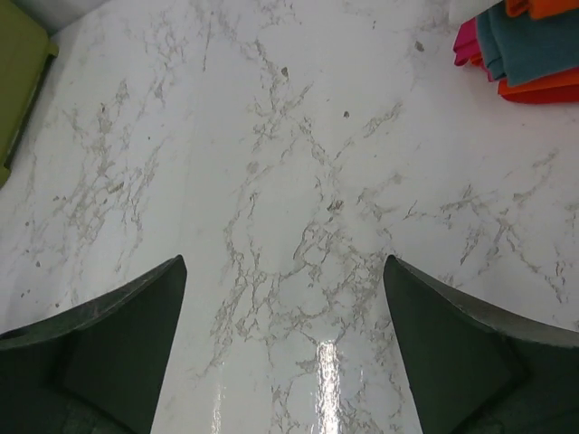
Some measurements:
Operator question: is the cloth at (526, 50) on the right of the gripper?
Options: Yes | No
Yes
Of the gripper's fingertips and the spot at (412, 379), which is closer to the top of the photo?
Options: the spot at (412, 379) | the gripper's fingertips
the gripper's fingertips
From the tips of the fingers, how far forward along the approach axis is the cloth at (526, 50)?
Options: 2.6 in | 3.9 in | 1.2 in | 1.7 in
3.9 in
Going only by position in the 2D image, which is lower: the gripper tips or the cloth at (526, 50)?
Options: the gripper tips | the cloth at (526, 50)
the gripper tips
